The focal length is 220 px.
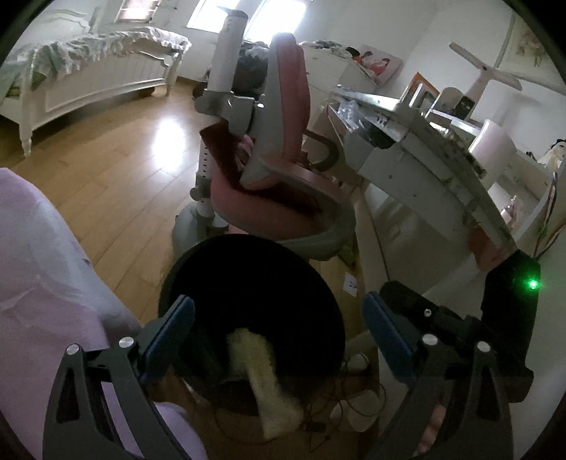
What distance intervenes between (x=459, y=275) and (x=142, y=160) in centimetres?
149.6

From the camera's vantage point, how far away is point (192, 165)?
122.2 centimetres

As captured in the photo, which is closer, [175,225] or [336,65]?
[175,225]

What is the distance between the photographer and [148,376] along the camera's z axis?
0.06 metres

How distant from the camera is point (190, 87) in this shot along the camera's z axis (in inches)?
93.13

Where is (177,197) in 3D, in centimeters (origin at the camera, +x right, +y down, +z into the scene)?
(-50.0, -19.7, 99.7)

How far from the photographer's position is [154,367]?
0.202 ft

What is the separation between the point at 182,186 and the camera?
3.488 ft

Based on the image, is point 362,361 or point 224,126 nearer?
point 224,126

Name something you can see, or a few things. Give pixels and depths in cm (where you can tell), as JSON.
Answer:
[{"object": "white desk", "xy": [425, 166]}, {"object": "blurred tan wrapper", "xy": [269, 382]}, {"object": "pink desk chair", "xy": [283, 198], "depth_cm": 52.8}, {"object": "black trash bin", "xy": [248, 283], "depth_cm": 38.9}]

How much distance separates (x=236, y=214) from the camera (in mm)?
514

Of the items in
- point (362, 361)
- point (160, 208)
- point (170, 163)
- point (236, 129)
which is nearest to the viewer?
point (236, 129)

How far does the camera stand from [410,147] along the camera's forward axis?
22.9cm

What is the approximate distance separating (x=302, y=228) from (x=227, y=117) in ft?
1.04

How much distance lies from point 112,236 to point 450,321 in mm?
973

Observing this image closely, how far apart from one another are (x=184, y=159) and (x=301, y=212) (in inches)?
41.73

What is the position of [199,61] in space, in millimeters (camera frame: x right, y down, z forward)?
(-1148, -2563, 2260)

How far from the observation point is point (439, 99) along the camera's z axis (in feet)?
1.99
